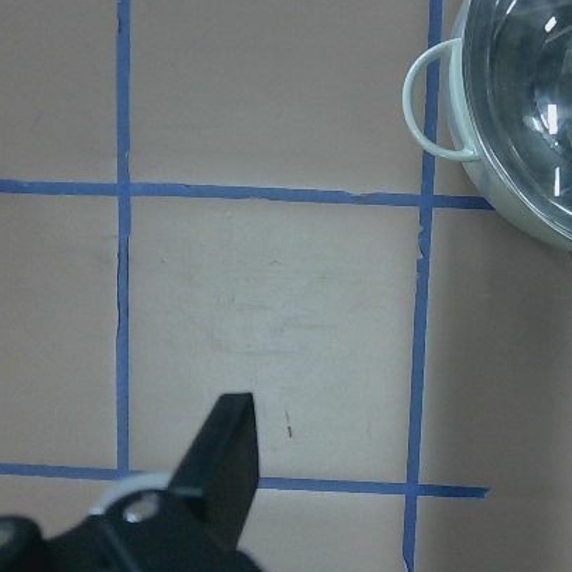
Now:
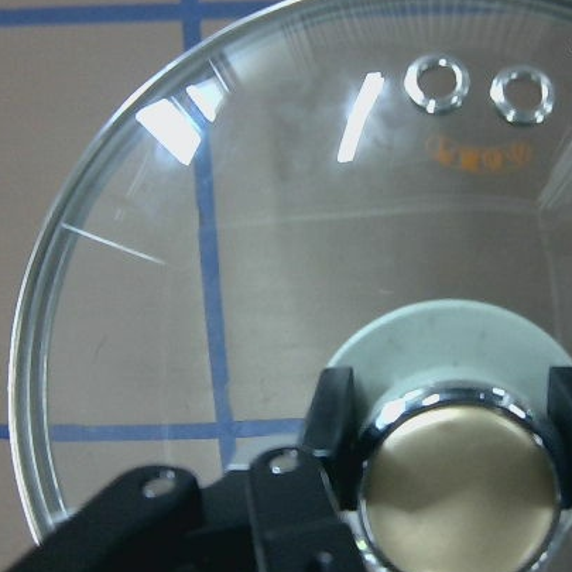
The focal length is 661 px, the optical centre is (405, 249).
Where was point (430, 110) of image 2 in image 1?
out of view
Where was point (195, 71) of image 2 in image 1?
out of view
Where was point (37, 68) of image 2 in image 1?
out of view
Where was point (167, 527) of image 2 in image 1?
on the gripper
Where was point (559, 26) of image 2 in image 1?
out of view
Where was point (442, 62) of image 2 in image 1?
out of view
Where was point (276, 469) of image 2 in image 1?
on the gripper
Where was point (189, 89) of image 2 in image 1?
out of view
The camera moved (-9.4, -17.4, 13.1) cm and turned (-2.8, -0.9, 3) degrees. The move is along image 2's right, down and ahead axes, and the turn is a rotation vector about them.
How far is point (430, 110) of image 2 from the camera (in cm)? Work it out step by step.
Match in image 1: out of view, so can't triangulate
Depth ~ 24.3 cm
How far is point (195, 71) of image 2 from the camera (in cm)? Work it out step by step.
Match in image 1: out of view, so can't triangulate
Depth ~ 19.7 cm
